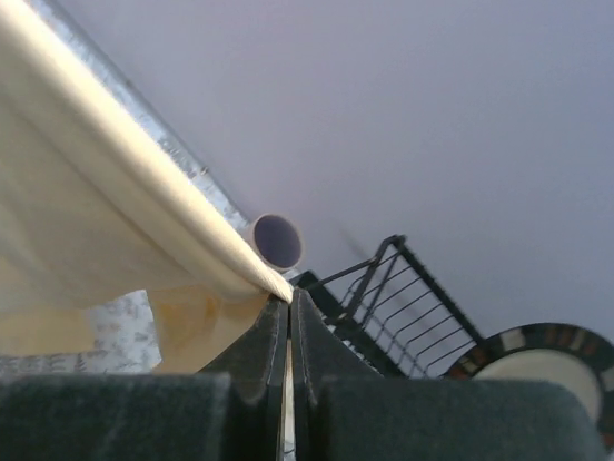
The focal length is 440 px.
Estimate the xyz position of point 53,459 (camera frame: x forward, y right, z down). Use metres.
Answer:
(0.029, -0.018, 0.016)

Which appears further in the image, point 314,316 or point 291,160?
point 291,160

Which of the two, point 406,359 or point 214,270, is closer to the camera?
point 214,270

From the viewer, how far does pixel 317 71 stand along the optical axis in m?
0.56

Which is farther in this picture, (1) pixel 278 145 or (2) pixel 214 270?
(1) pixel 278 145

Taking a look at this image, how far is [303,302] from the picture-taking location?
127mm

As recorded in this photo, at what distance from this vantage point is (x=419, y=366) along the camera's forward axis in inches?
28.66

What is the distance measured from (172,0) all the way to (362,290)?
46.4cm

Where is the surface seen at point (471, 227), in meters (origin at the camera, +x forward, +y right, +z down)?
(0.584, 0.217, -0.003)

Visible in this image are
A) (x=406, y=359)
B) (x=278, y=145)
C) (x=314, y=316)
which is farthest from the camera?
(x=406, y=359)

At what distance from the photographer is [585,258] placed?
1.758 feet

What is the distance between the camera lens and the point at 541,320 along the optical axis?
613 millimetres

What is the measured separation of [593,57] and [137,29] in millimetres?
586

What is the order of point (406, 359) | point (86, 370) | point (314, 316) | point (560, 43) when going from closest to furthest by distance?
point (314, 316) < point (560, 43) < point (86, 370) < point (406, 359)

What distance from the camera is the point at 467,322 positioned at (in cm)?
58.7

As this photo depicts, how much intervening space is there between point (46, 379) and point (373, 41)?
53.9 cm

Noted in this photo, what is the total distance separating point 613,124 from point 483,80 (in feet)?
0.44

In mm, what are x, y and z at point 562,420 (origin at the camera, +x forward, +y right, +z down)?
(32, 19, 14)

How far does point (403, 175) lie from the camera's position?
58.8 centimetres

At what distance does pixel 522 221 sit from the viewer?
547mm

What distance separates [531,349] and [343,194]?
1.044 feet

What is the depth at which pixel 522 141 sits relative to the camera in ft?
1.63

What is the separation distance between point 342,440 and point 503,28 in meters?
0.50
